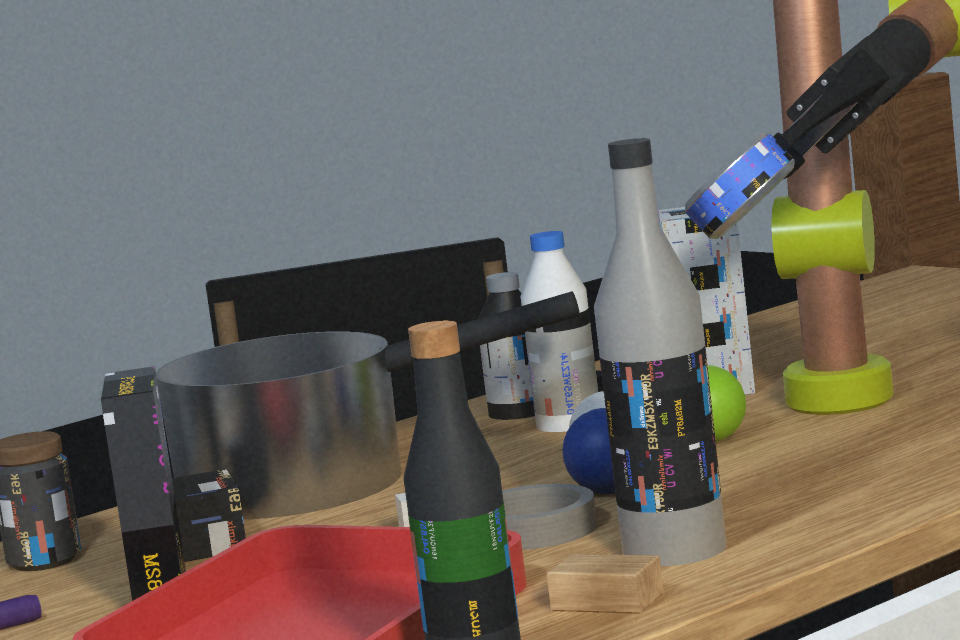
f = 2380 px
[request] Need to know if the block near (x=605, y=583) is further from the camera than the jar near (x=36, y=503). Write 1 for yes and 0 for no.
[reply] 0
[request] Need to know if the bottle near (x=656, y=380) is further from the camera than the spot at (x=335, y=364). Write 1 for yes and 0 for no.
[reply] 0
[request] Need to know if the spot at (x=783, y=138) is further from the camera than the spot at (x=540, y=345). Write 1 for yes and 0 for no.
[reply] 0
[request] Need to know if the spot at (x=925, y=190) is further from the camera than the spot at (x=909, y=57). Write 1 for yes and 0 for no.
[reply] 1
